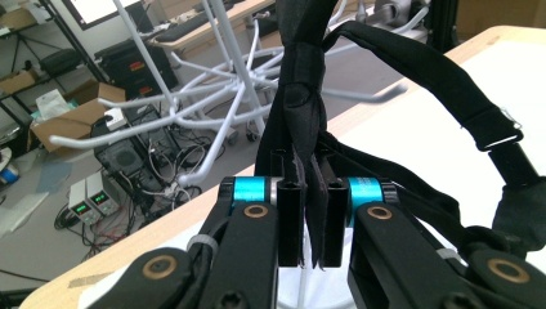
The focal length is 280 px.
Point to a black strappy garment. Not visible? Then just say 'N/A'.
(x=309, y=116)

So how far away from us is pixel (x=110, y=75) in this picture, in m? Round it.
2.4

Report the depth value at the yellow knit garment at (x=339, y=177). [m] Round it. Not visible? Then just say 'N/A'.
N/A

